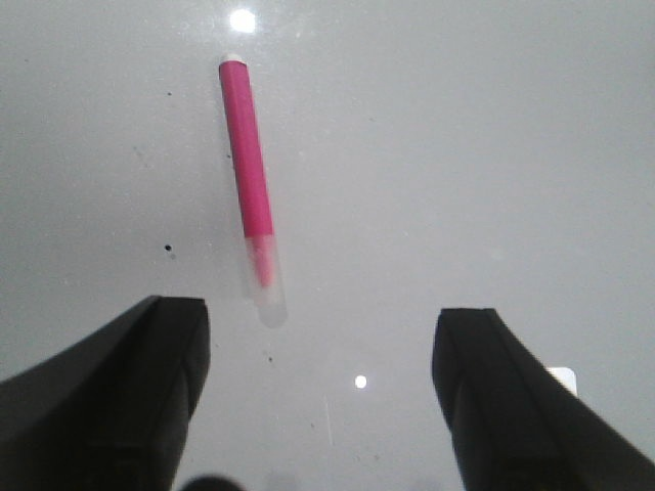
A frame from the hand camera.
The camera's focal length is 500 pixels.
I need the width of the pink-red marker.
1.6 cm
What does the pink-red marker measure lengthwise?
14.0 cm
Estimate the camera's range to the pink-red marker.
27.3 cm
